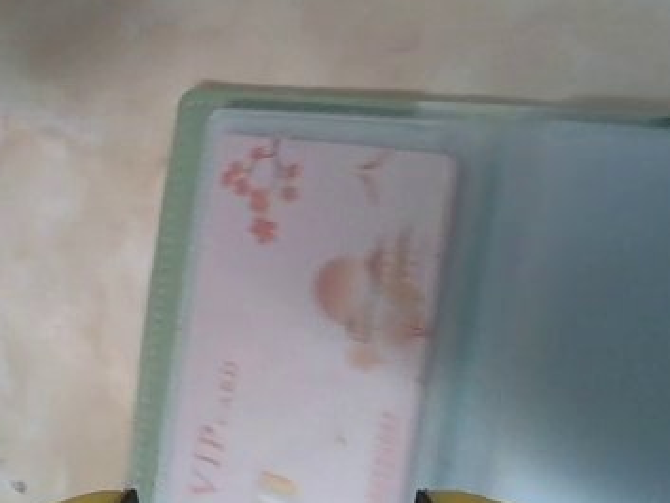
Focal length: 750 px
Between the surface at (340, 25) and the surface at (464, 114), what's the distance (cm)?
3.4 centimetres

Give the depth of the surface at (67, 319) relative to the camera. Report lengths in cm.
19.4 centimetres

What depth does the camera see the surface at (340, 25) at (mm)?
157 millimetres

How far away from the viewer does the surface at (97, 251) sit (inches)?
7.4 inches

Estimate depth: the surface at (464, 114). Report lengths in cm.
14.4 centimetres

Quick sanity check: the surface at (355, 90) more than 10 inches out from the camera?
nope

